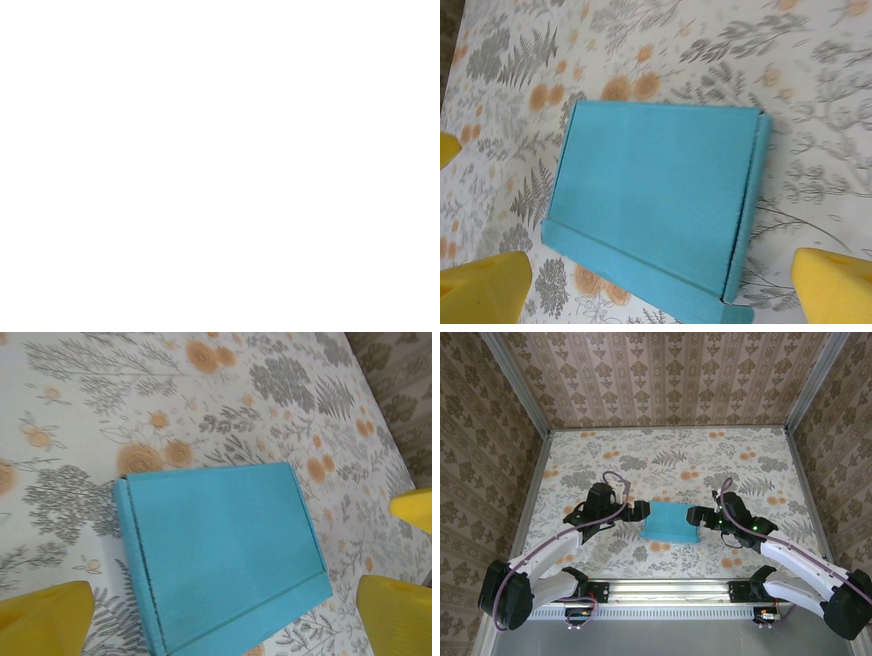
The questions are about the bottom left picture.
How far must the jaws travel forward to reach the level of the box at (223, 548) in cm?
That'd be 11.2 cm.

